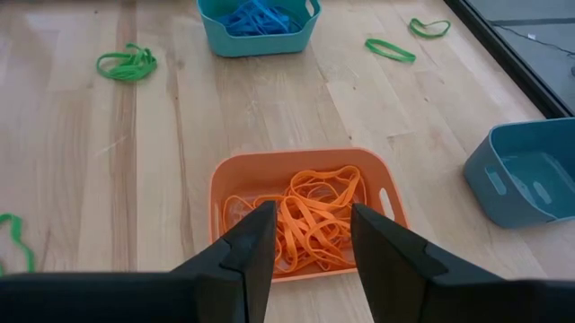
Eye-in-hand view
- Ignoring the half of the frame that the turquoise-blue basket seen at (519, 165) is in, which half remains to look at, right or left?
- Left.
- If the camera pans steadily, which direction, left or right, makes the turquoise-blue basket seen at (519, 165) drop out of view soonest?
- Left.
